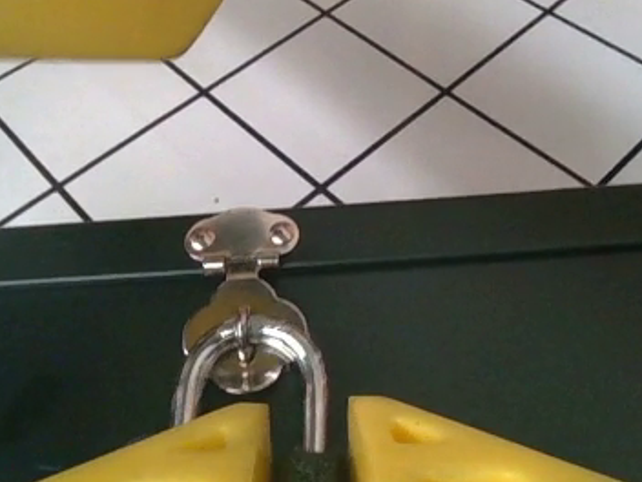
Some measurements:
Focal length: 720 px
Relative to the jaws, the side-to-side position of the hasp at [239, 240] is 1.3 cm left.
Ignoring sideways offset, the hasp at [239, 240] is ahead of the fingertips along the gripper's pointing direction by 5.5 cm.
